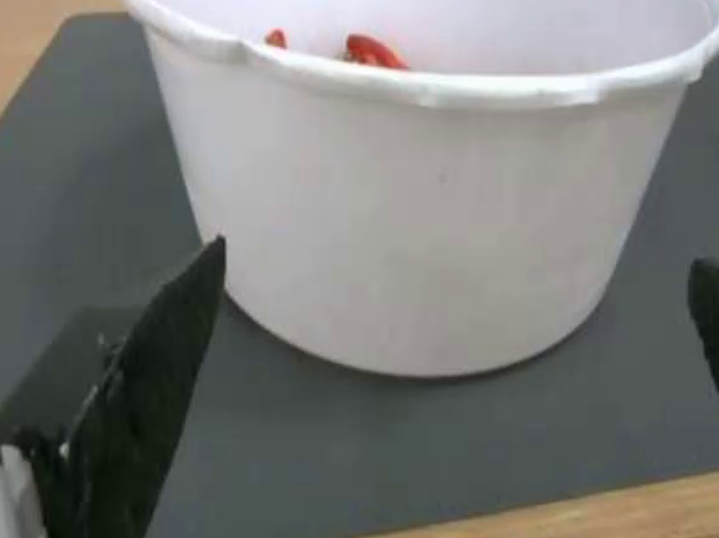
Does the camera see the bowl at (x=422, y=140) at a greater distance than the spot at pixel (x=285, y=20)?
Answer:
no
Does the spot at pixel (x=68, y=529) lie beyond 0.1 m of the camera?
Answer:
no
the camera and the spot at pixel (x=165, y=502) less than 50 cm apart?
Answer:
yes
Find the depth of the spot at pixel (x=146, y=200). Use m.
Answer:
0.306
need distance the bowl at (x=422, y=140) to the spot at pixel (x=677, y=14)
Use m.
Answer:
0.157
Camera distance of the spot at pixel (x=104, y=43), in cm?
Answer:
45.6
